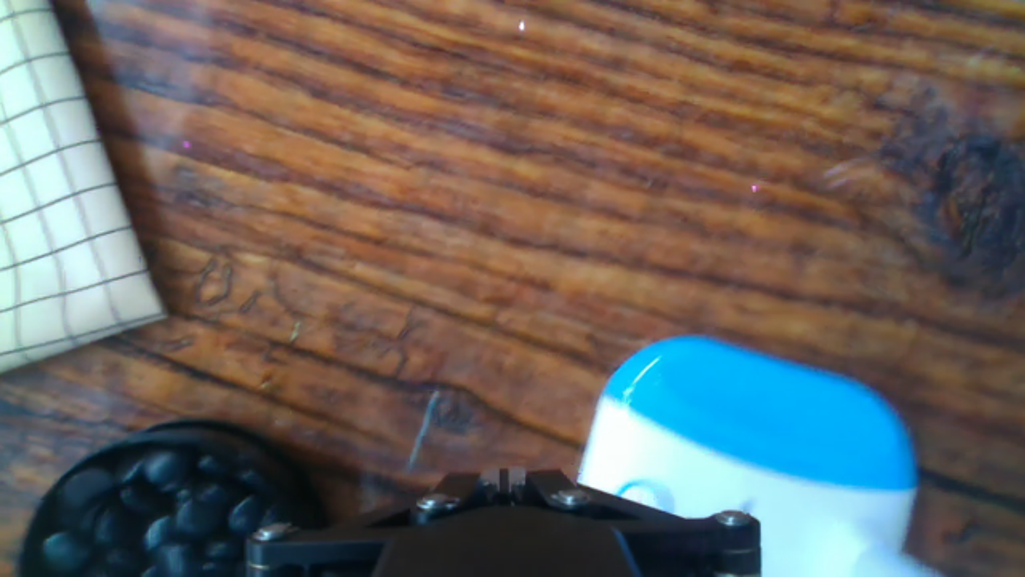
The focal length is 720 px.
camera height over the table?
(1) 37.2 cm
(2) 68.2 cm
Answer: 1
